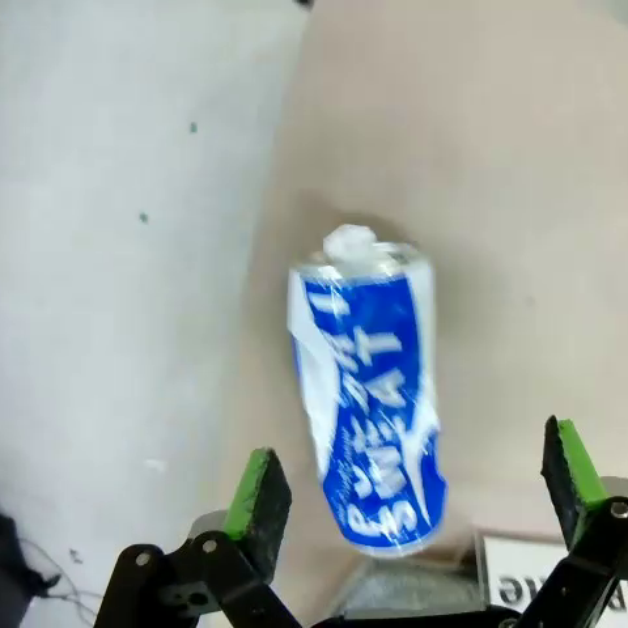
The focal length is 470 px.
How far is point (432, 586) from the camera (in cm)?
23.7
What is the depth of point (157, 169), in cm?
96.9
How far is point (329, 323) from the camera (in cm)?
16.3
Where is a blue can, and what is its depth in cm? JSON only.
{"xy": [365, 394], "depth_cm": 17.5}
